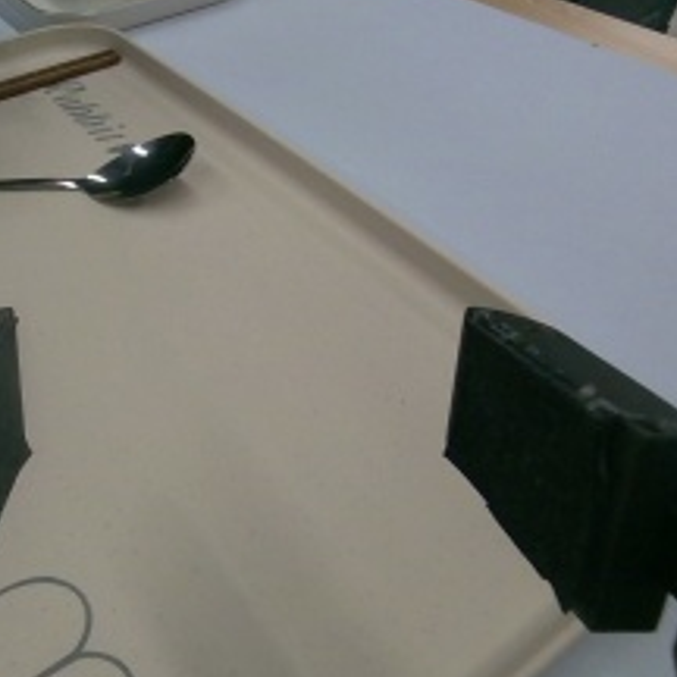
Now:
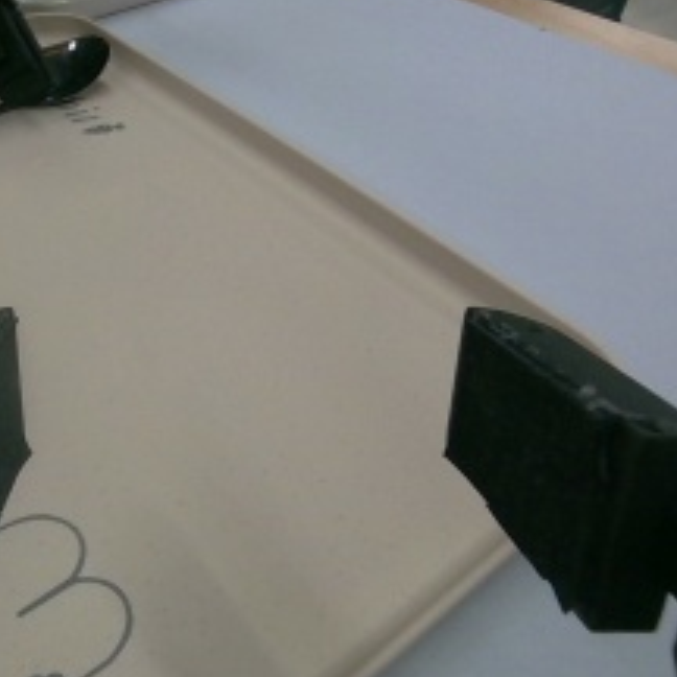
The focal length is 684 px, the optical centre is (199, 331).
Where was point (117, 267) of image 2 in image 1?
[136, 299]
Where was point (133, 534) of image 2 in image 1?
[142, 602]
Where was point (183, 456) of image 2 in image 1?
[199, 514]
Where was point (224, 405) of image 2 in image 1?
[244, 458]
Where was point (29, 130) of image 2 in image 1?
[51, 147]
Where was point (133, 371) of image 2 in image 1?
[149, 415]
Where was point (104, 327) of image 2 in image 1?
[121, 365]
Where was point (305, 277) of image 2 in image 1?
[335, 315]
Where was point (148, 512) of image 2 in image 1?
[160, 577]
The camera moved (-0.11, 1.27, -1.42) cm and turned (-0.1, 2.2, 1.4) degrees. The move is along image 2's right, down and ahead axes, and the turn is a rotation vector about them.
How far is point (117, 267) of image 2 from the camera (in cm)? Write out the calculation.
Match in image 1: (136, 299)
Lens distortion: small
With the camera's turn undone = (136, 299) rotated by (0.1, -2.2, -1.4) degrees = (109, 300)
Parallax in y = 300 − 267 = 33 px
Pixels from centre = 300 − 331 = -31 px
Depth = (focal length × move down − pixels from centre × move ahead) ÷ parallax = (684 × 1.27 − (-31) × (-1.42)) ÷ 33 = (868.68 − 44.02) ÷ 33 = 824.66 ÷ 33 = 25.0 cm
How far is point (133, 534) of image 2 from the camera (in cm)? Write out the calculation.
Match in image 1: (142, 602)
Lens distortion: small
With the camera's turn undone = (142, 602) rotated by (0.1, -2.2, -1.4) degrees = (122, 603)
Parallax in y = 603 − 534 = 69 px
Pixels from centre = 603 − 331 = 272 px
Depth = (focal length × move down − pixels from centre × move ahead) ÷ parallax = (684 × 1.27 − 272 × (-1.42)) ÷ 69 = (868.68 − (-386.24)) ÷ 69 = 1254.92 ÷ 69 = 18.2 cm
